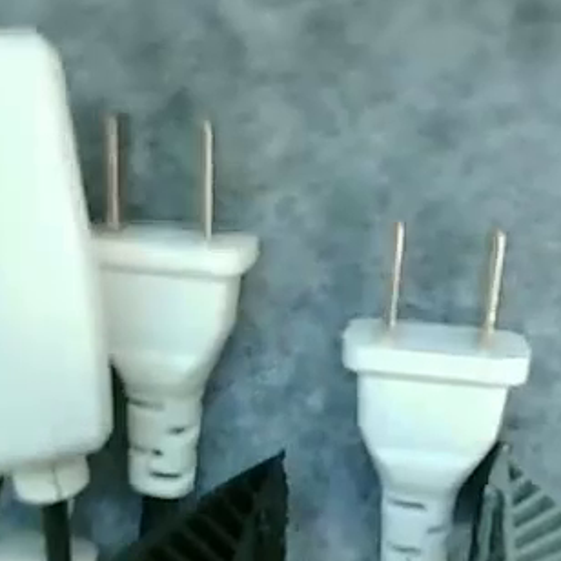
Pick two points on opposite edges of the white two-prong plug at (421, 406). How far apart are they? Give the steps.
Physical span: about 2.1 cm
Edges: (360, 417), (509, 391)
Span in the image = sqrt((509 - 360)^2 + (417 - 391)^2) = 151 px
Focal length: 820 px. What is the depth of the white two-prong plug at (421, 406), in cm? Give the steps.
Depth = focal length * physical span / span in the image = 820 * 2.1 / 151 = 11.4 cm
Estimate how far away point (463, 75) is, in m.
0.11
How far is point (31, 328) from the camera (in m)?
0.10
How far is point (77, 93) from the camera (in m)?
0.12
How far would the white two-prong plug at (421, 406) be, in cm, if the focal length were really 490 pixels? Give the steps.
Depth = focal length * physical span / span in the image = 490 * 2.1 / 151 = 6.8 cm
